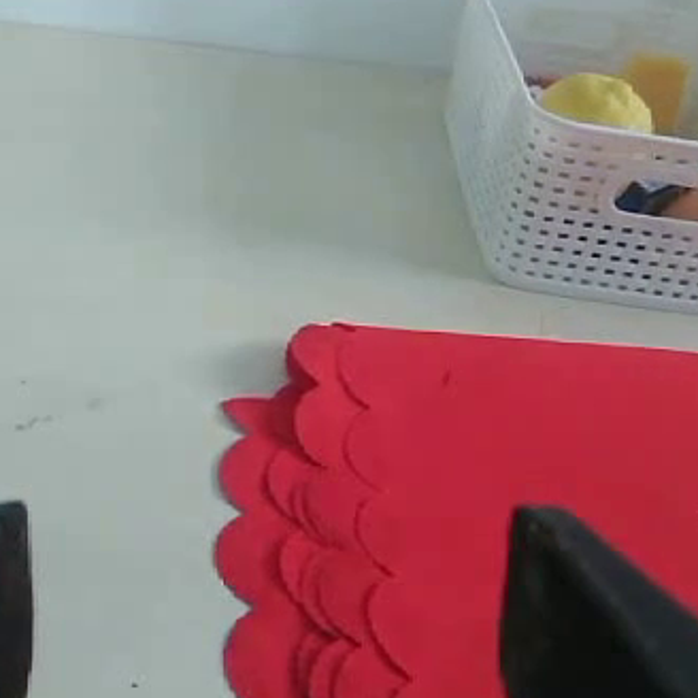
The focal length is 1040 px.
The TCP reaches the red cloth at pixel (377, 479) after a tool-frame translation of 3.7 centimeters to the right, 11.6 centimeters down and 22.1 centimeters forward.
